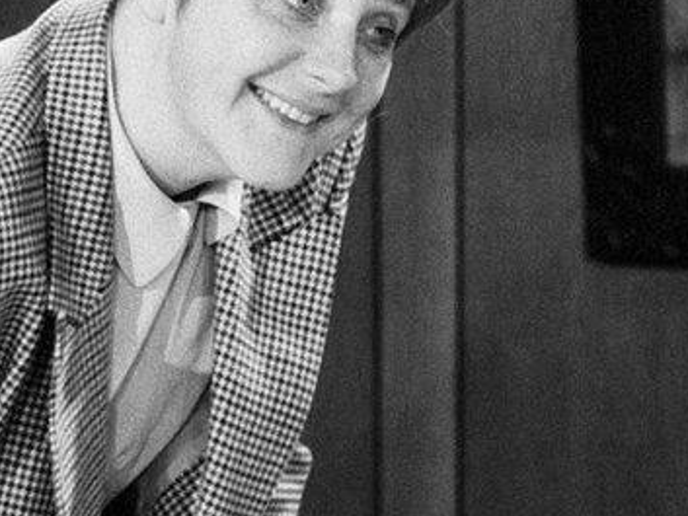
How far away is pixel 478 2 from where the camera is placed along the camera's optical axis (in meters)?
7.26

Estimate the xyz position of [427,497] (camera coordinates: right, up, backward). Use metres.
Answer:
(0.12, -0.35, -7.59)

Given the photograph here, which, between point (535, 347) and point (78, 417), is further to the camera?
point (535, 347)

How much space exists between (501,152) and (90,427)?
9.48 feet

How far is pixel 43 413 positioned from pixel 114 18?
36cm

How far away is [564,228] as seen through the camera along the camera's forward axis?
7202mm

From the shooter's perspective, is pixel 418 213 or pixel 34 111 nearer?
pixel 34 111

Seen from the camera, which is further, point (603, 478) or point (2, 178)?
point (603, 478)

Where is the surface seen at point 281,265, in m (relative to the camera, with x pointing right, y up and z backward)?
(-0.06, -0.01, -4.80)

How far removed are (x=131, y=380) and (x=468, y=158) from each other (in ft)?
9.02

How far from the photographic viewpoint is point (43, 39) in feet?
14.5

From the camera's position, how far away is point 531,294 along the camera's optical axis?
730cm

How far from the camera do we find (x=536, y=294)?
7.29m

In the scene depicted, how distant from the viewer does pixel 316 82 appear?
13.8 feet

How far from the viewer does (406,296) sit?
24.8 feet

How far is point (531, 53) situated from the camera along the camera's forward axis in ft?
23.5

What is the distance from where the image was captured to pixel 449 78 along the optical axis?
7343 millimetres

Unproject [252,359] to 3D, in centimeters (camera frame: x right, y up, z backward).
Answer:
(-8, -9, -463)

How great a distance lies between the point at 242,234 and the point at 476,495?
9.54 ft

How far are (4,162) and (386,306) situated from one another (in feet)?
11.3

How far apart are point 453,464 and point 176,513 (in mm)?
2761
